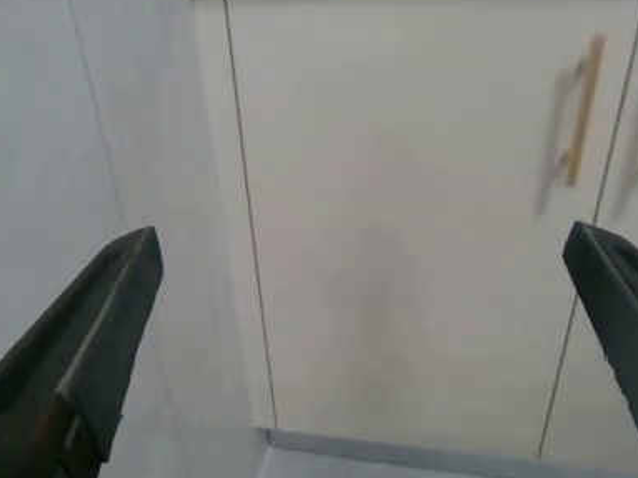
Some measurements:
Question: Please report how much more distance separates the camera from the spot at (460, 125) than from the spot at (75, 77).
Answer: 17.0 cm behind.

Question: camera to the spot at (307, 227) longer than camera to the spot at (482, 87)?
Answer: Yes

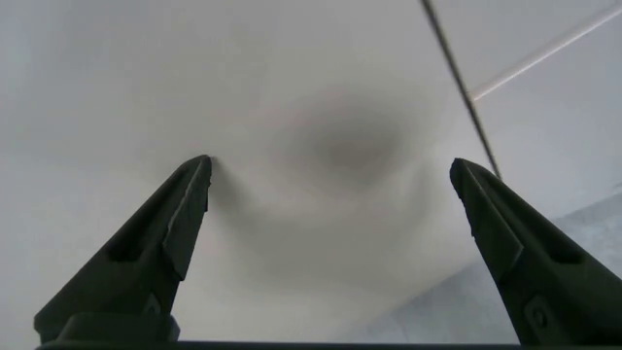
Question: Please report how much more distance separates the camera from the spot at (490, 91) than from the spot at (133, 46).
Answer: 7.3 cm behind.

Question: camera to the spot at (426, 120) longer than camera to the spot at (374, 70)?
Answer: Yes

